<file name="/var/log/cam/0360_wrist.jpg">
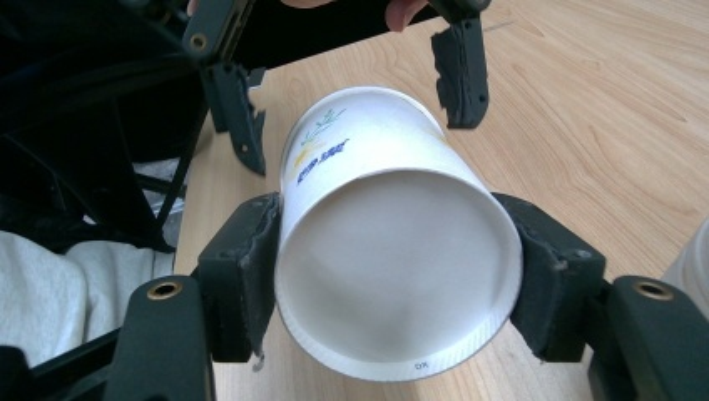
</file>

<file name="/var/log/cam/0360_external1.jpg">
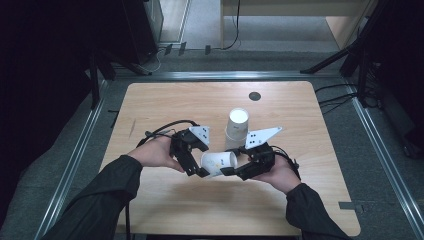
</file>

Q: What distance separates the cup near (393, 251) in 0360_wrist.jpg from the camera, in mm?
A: About 75mm
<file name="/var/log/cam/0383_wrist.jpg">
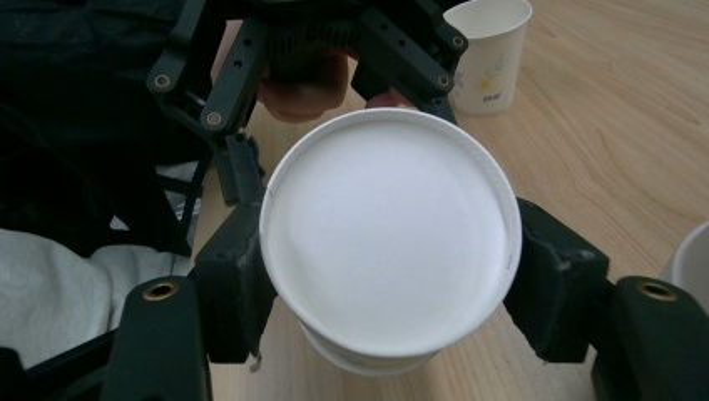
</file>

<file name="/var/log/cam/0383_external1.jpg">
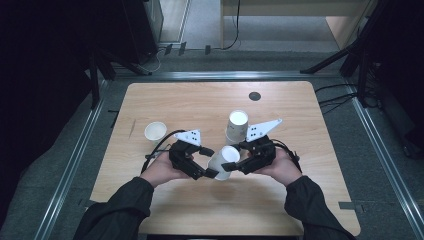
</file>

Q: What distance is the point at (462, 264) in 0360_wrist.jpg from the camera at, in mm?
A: About 77mm
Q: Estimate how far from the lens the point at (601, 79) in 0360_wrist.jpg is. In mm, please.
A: About 326mm
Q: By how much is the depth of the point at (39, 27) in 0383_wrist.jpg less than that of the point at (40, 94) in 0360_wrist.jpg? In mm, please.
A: 65mm
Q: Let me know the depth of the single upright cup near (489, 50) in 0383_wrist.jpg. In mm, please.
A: About 281mm
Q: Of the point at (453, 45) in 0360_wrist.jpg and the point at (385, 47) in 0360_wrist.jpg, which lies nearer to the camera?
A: The point at (453, 45) in 0360_wrist.jpg
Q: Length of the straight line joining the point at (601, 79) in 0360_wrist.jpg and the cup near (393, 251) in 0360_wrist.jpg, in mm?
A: About 351mm
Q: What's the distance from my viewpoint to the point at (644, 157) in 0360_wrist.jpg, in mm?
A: About 258mm
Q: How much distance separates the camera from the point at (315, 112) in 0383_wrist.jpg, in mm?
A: About 213mm
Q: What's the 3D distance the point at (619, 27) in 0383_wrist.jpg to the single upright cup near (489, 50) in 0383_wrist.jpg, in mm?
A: About 198mm
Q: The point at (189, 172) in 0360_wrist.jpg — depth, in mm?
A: About 365mm
